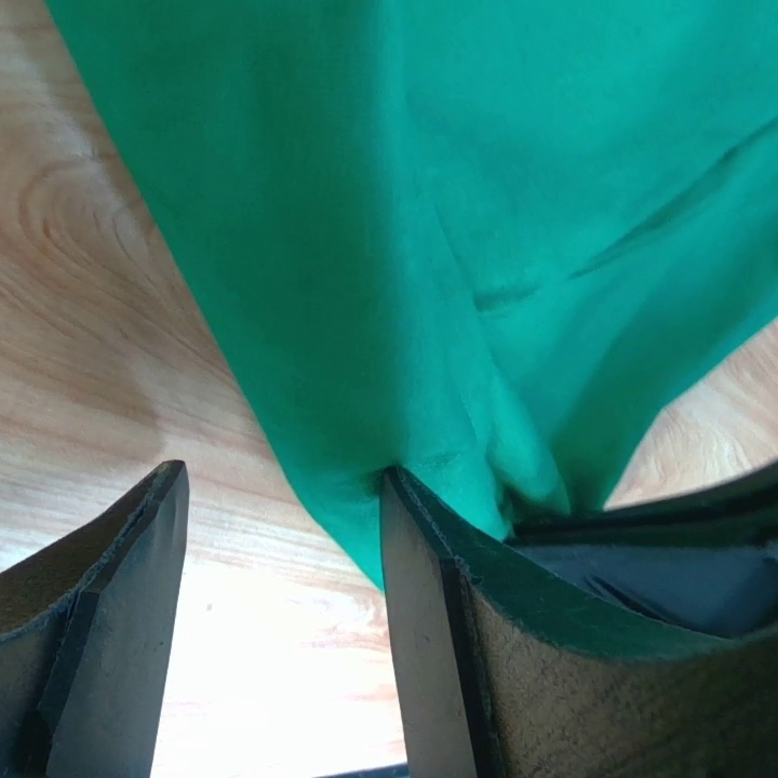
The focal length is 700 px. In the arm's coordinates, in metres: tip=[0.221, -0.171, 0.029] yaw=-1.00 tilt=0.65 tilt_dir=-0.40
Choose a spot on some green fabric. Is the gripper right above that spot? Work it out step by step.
Green fabric: pixel (499, 198)
Going straight down, the gripper lands at: (230, 432)
Offset right in the image ≈ 0.072 m
Offset up in the image ≈ 0.048 m
Image right, in the arm's axes = (cos(yaw), sin(yaw)) = (cos(-1.00), sin(-1.00)) = (0.540, -0.841)
Image up, in the arm's axes = (-sin(yaw), cos(yaw)) = (0.841, 0.540)
Move = offset right × image right + offset up × image up = 0.072 × (0.540, -0.841) + 0.048 × (0.841, 0.540) = (0.079, -0.035) m
Goal = tip + move = (0.221, -0.171) + (0.079, -0.035) = (0.300, -0.206) m
Length of the move = √(0.079² + (-0.035)²) = 0.086 m
Lined up (within 0.02 m)? 0.086 ≥ 0.02, so no
